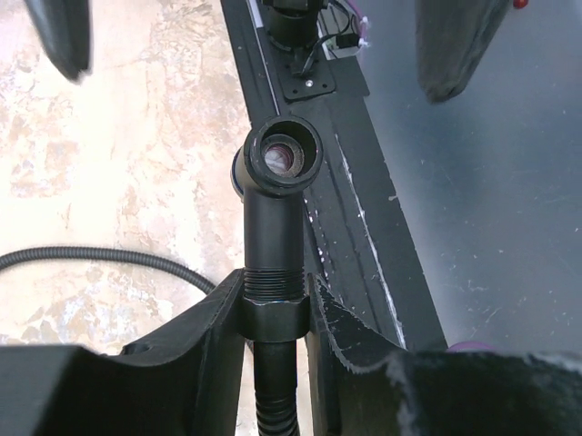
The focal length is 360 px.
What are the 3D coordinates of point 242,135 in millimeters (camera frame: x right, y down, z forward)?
(-69, -108, 452)

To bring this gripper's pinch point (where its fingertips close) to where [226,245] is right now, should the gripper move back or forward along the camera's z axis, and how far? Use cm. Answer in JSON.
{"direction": "forward", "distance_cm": 26.2}

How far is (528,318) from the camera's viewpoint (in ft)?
1.304

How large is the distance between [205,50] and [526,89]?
0.450 m

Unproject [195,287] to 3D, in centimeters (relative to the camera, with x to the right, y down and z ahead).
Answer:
(-11.3, 7.4, 39.5)

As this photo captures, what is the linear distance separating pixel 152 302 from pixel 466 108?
1.519 feet

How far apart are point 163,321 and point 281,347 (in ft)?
1.018

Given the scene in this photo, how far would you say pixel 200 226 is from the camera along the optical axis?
1.363 feet

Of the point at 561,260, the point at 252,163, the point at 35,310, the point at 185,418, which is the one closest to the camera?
the point at 185,418

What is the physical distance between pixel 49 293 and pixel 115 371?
43.0 centimetres

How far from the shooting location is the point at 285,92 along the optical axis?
462 millimetres

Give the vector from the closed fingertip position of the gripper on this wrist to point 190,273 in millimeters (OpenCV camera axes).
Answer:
(-109, 34, 243)

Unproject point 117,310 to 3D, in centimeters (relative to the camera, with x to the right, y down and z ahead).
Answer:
(-19.5, 9.7, 38.4)

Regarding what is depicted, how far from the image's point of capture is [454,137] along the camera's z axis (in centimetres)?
45.9

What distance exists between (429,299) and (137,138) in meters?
0.401

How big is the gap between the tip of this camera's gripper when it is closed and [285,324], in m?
0.036

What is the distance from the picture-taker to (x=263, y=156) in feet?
0.359

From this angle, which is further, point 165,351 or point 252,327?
point 252,327

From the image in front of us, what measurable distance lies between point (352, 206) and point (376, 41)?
25.0 cm

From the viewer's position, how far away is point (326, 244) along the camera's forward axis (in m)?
0.414

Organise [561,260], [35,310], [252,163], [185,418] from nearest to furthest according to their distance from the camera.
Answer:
[185,418], [252,163], [35,310], [561,260]

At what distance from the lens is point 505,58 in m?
0.501

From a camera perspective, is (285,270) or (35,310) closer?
(285,270)

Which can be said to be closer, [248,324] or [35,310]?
[248,324]

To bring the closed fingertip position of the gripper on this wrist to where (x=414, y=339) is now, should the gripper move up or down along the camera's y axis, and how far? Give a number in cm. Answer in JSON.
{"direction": "down", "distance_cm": 10.5}

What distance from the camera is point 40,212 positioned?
40.9 centimetres

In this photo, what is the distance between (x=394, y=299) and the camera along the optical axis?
1.299 ft
